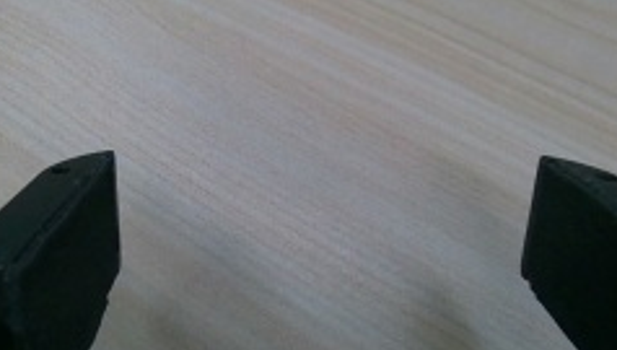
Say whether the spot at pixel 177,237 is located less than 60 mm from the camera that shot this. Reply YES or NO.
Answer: NO
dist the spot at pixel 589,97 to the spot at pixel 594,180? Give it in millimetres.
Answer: A straight line from the spot at pixel 589,97 to the spot at pixel 594,180 would be 72 mm long.
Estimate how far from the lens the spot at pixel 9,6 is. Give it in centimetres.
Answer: The spot at pixel 9,6 is at a depth of 14.0 cm.
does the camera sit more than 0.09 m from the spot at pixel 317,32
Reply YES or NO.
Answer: YES
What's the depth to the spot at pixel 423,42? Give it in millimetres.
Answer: The spot at pixel 423,42 sits 152 mm from the camera.
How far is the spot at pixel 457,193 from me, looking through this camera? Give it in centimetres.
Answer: The distance between the lens and the spot at pixel 457,193 is 13.3 cm.
